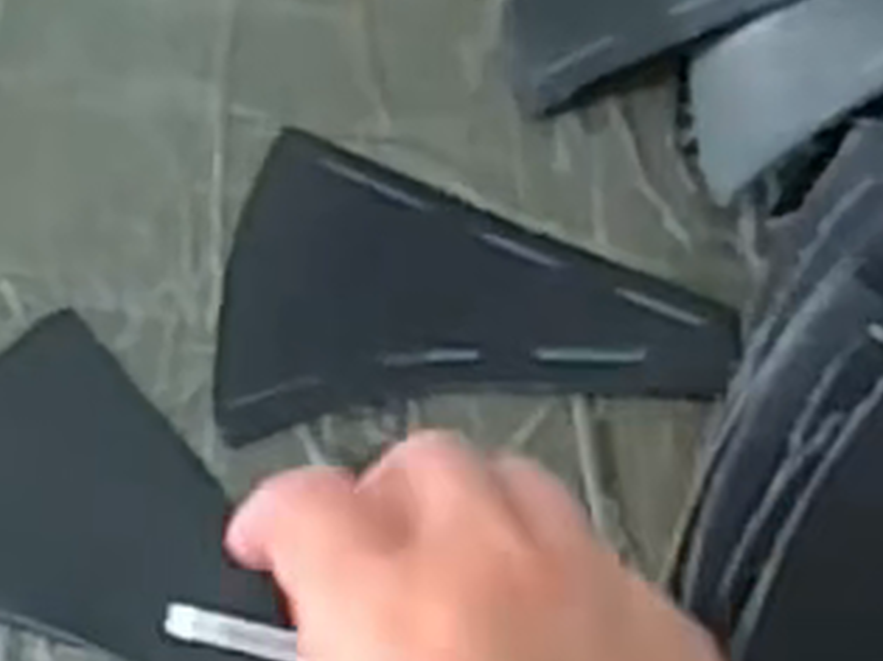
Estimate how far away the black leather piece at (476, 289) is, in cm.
47.4
